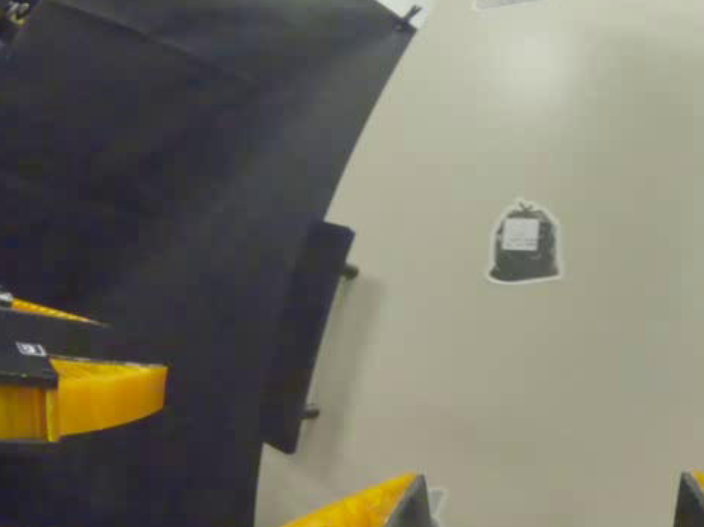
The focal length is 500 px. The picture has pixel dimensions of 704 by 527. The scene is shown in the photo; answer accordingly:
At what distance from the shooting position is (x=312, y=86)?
94.4cm

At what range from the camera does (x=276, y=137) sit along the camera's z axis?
3.002 ft

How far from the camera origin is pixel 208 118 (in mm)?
907

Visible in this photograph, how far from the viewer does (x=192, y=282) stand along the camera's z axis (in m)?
0.839

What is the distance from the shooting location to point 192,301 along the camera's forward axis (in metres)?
0.830

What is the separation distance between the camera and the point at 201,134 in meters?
0.904

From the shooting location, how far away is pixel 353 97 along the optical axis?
966 mm

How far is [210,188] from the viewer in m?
0.882
